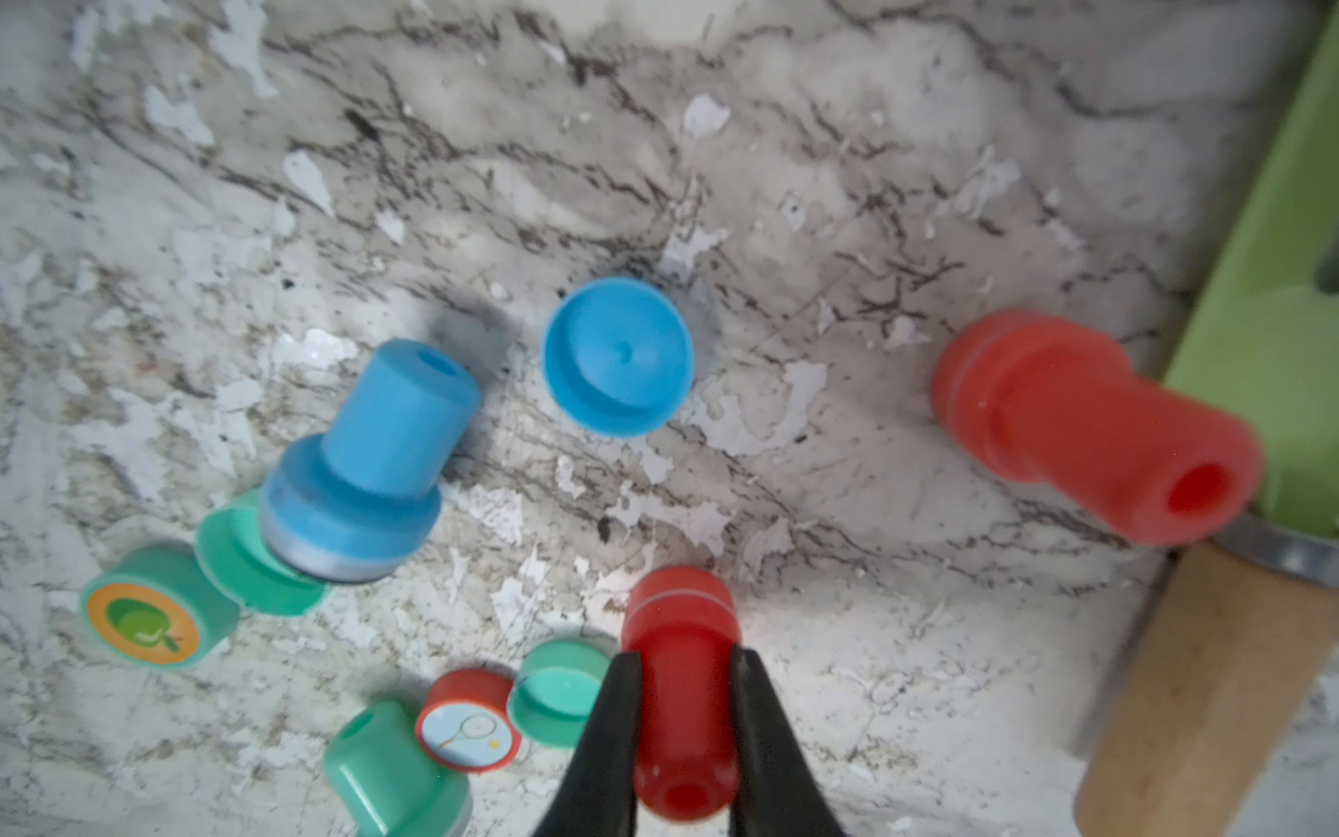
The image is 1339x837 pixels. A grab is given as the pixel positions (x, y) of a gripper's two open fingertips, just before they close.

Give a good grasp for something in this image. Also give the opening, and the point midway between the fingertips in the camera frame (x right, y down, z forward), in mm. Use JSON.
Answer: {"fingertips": [[259, 383], [519, 484]], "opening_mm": 48, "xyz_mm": [-52, 4, 87]}

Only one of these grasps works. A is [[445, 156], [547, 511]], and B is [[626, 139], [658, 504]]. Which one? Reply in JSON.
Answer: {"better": "B", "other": "slips"}

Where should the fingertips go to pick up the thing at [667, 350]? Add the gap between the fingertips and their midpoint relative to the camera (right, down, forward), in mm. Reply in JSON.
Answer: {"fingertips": [[557, 510], [702, 139]], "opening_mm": 71, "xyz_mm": [-10, -11, 86]}

